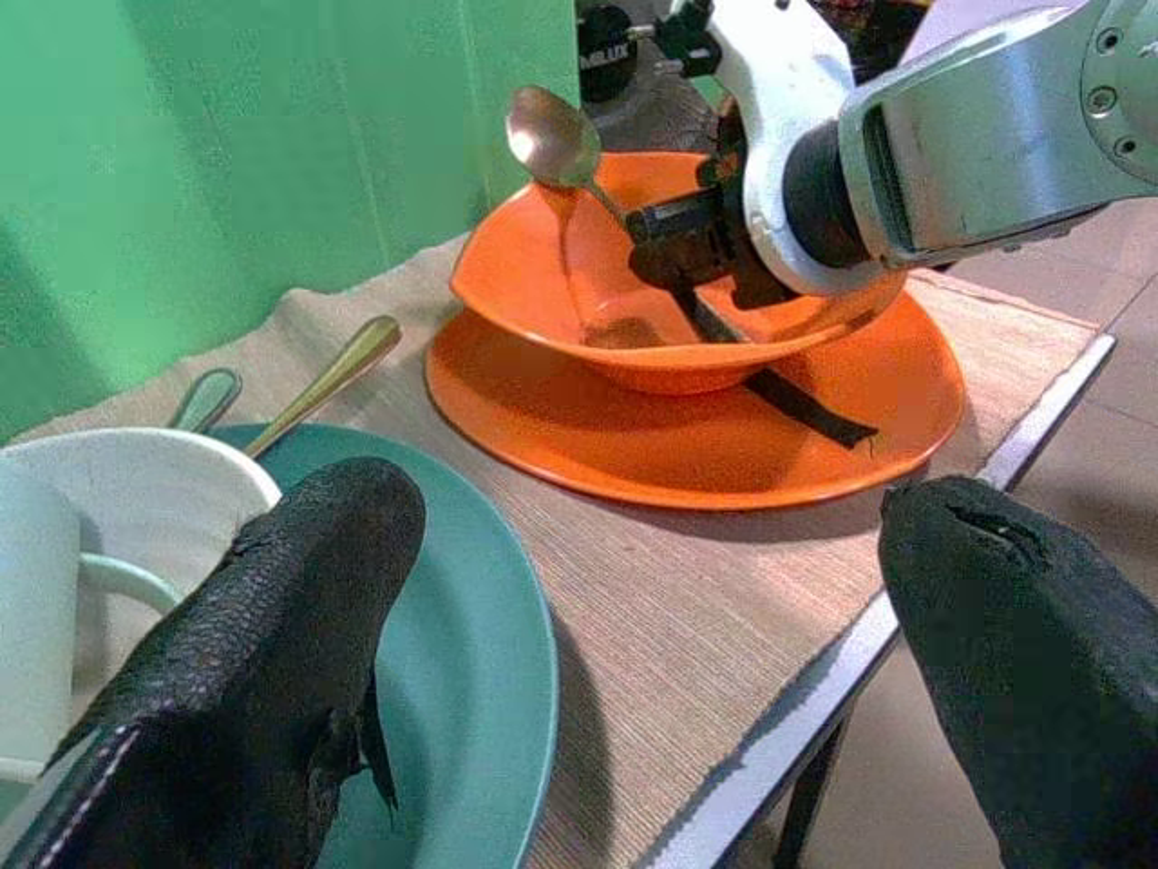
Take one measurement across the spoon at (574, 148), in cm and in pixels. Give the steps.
Actual size: about 3.6 cm
Opposite edges: (554, 187), (589, 122)
Apparent size = sqrt((589 - 554)^2 + (187 - 122)^2) = 74 px
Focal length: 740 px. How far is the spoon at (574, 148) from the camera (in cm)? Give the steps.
Depth = focal length * actual size / apparent size = 740 * 3.6 / 74 = 36.0 cm
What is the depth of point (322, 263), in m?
0.38
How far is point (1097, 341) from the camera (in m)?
0.32
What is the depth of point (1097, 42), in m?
0.15
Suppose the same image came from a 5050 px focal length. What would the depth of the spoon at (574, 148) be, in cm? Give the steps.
Depth = focal length * actual size / apparent size = 5050 * 3.6 / 74 = 245.7 cm
